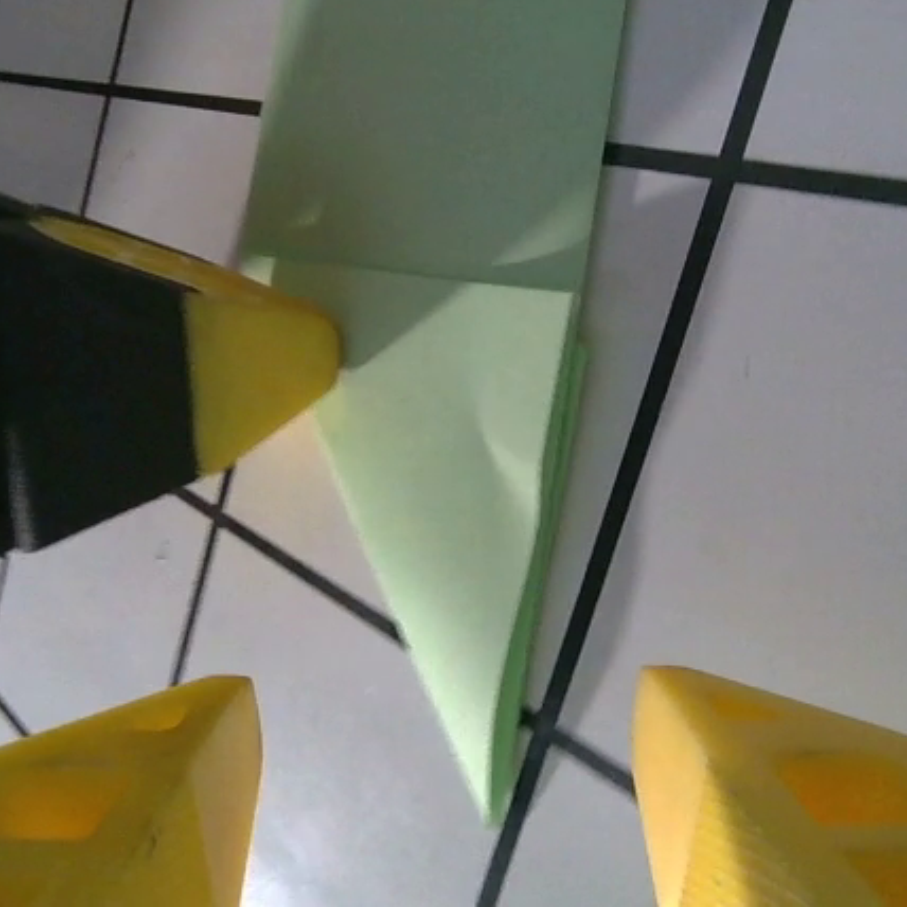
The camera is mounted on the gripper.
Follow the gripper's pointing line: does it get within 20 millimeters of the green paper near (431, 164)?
Nope.
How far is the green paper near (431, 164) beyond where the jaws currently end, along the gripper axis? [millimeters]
Around 110 millimeters.
